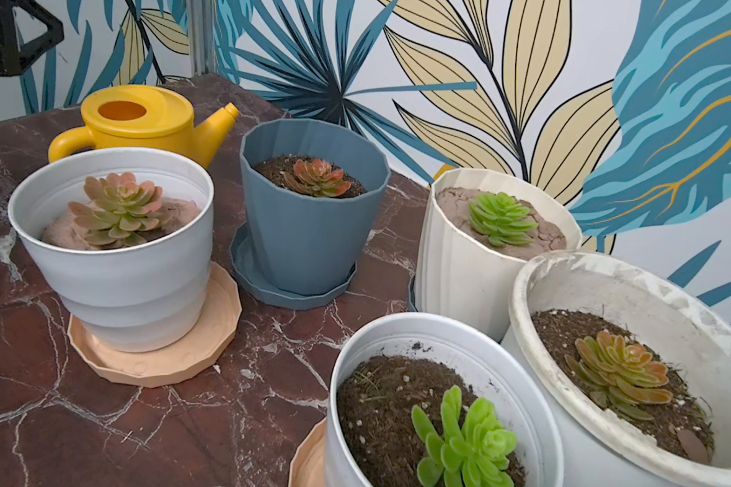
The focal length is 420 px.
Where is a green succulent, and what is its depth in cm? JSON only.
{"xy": [467, 458], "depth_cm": 21.6}
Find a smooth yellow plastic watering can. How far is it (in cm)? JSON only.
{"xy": [132, 115], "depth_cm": 39.9}
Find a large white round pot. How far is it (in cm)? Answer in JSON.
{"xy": [615, 463], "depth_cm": 22.4}
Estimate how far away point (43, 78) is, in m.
0.619
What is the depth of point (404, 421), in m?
0.249
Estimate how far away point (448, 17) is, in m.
0.542
